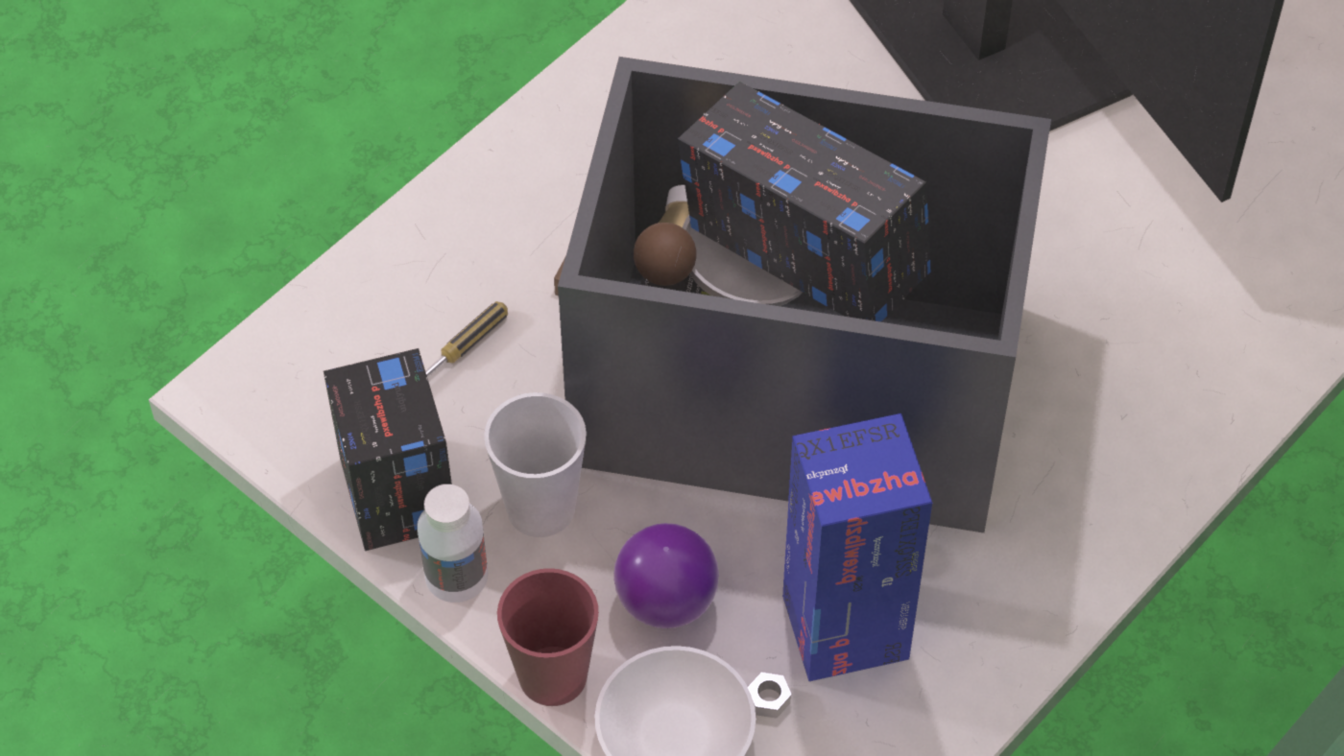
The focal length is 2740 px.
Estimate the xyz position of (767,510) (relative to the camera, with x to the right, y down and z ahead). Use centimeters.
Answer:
(6.8, 9.4, 194.6)

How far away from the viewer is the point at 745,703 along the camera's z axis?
6.014ft

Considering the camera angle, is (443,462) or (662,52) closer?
(443,462)

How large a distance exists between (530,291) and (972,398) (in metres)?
0.403

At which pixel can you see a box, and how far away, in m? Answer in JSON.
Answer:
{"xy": [388, 443], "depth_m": 1.842}

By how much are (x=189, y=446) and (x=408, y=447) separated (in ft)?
0.795

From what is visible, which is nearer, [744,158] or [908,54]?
[744,158]

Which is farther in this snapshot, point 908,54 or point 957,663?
point 908,54

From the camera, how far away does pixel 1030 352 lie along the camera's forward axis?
202.2 cm

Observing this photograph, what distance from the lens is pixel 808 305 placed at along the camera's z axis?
204.2 cm

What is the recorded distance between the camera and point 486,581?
1.912 metres

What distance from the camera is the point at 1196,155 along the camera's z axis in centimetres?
195.9

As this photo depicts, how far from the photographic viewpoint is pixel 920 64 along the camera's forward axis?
2164mm

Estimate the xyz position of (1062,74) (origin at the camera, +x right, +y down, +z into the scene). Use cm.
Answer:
(30.8, -23.9, 215.8)

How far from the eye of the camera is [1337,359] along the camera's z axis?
6.620 ft

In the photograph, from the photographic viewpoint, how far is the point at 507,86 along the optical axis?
3.129 metres

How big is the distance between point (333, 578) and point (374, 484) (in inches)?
36.47

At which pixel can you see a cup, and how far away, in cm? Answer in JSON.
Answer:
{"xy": [549, 626], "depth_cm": 186.3}

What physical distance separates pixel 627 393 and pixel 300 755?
921mm
